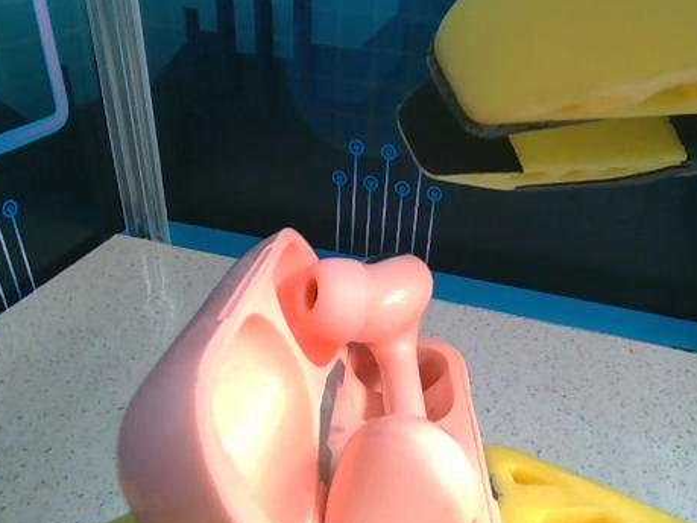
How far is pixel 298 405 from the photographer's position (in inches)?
3.00

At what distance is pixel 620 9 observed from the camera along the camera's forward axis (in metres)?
0.065

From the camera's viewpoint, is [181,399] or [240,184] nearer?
[181,399]

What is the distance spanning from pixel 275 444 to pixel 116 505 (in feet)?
1.306

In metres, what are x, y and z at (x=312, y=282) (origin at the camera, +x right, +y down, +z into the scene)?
(-0.005, 0.003, 0.084)

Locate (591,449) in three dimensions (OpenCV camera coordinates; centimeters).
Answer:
(19.2, 14.8, 45.3)

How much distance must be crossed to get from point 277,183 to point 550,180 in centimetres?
59.5

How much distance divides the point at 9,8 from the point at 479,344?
528 mm

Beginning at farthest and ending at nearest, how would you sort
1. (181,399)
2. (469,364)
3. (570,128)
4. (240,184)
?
(240,184) → (469,364) → (570,128) → (181,399)

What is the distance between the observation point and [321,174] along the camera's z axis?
0.681 metres

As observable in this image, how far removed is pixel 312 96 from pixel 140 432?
0.607 meters

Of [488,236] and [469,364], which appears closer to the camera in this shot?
[469,364]

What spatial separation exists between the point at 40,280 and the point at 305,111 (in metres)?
0.333

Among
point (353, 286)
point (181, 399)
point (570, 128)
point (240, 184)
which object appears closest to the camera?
point (181, 399)

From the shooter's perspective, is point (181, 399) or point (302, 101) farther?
point (302, 101)

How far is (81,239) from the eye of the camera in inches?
27.22

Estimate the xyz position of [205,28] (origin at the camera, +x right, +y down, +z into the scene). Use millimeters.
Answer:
(-151, -248, 639)

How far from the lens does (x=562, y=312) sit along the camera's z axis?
0.635m

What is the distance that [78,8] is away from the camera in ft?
2.040

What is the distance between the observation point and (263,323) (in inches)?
2.96

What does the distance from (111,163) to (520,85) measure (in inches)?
28.09

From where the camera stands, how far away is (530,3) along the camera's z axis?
0.071m

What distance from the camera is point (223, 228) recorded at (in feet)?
2.510
